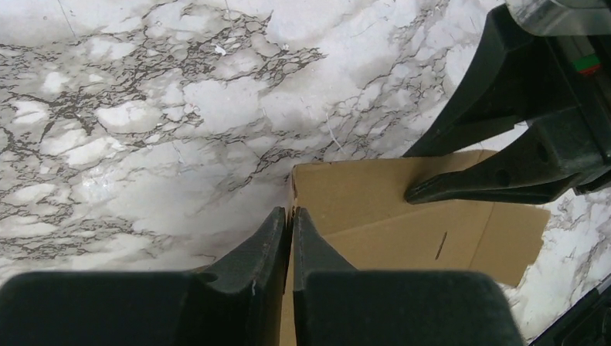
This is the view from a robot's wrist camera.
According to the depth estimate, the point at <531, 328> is 39.1 cm from the camera.
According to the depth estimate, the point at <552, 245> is 41.2 cm from the camera.
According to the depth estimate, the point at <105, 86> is 22.7 cm from the camera.
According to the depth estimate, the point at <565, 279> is 42.0 cm from the camera.
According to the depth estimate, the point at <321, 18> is 29.5 cm from the camera.
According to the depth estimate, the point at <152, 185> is 23.6 cm from the camera.
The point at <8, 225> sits 20.4 cm from the camera.
